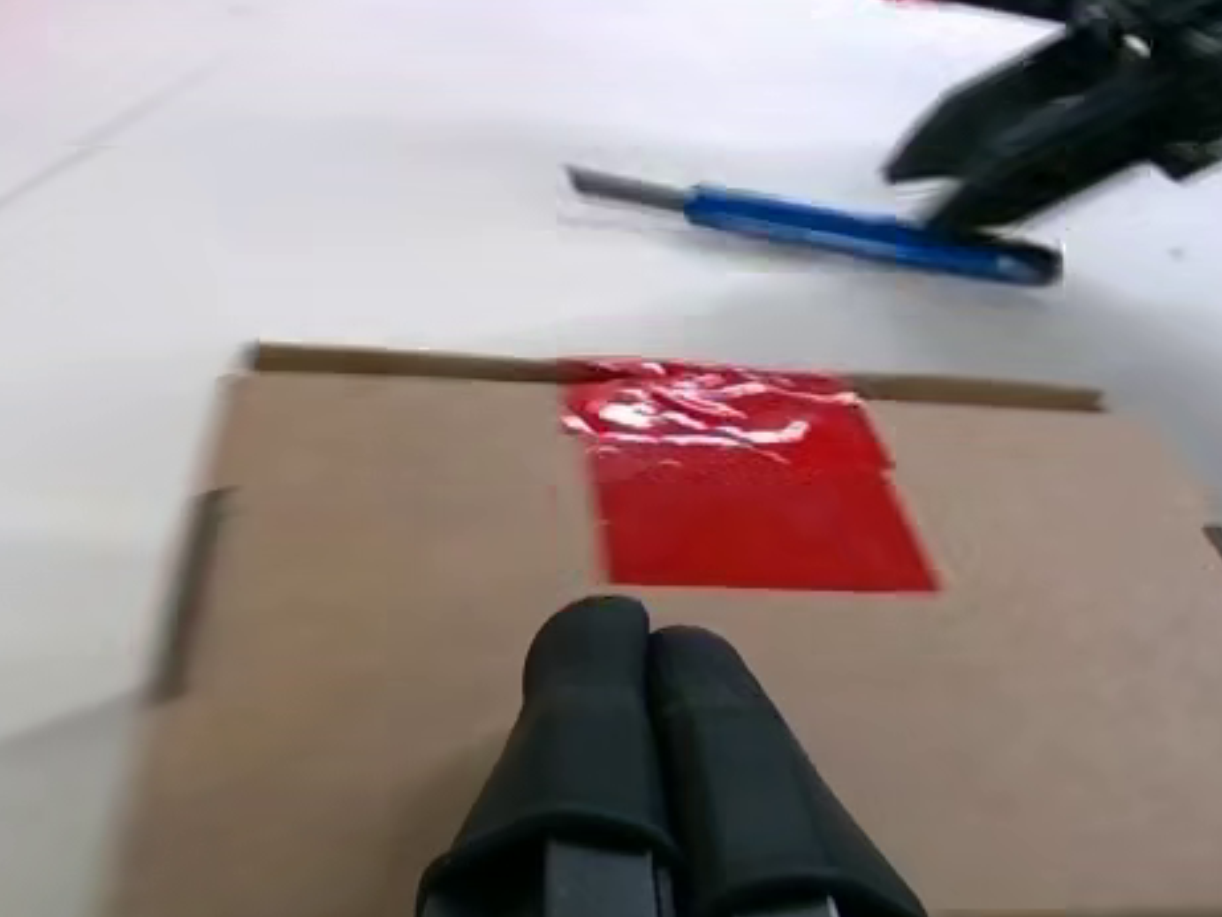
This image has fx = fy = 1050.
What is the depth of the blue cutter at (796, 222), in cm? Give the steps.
Physical size ≈ 15.8 cm
Opposite edges: (571, 181), (1061, 271)
Apparent size = √((1061 − 571)² + (271 − 181)²) = 498 px
Depth = focal length × physical size ÷ apparent size = 1050 × 15.8 ÷ 498 = 33.3 cm
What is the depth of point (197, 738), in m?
0.105
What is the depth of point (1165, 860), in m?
0.104
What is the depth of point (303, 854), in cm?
9.6
